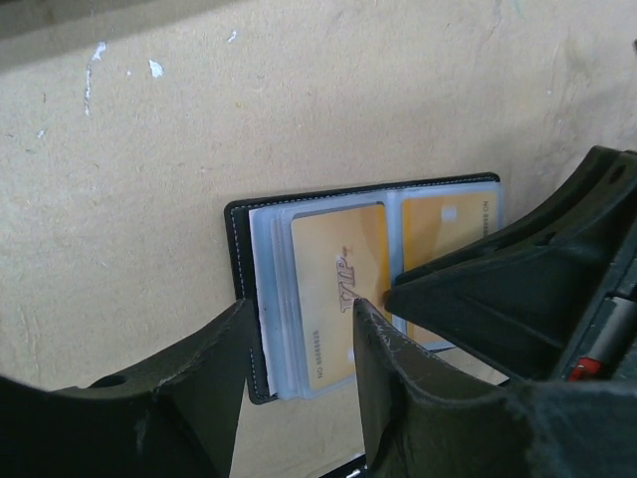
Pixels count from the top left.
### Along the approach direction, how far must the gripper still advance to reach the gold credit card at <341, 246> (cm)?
Roughly 4.6 centimeters ahead of the tips.

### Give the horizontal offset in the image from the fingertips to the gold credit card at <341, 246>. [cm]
Around 1.8 centimeters right.

